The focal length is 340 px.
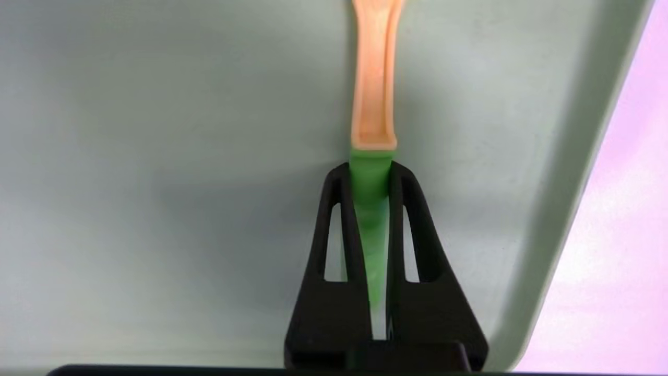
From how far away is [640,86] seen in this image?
0.117 metres

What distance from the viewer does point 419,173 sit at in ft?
0.410

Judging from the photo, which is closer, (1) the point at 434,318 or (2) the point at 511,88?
(1) the point at 434,318

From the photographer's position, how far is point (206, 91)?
0.112 metres

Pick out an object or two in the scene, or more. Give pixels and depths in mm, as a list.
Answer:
- spoon (371, 94): 110 mm
- green tray (156, 156): 121 mm

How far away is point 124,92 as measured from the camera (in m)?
0.112

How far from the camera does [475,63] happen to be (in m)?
0.110

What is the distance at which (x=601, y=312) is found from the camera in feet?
0.516

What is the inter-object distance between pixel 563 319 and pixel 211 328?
0.165 metres

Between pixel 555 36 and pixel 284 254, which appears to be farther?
pixel 284 254

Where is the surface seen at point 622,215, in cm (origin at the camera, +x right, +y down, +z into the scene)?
(11.7, 1.0, 13.7)

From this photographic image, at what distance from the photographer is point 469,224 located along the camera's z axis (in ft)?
0.441

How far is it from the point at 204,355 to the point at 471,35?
6.87 inches

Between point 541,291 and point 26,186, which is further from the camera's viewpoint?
point 541,291

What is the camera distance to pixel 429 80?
0.112 metres

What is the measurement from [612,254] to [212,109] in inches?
6.81

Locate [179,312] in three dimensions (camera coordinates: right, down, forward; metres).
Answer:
(-0.070, 0.054, 0.150)

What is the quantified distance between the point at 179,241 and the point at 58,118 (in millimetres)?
59
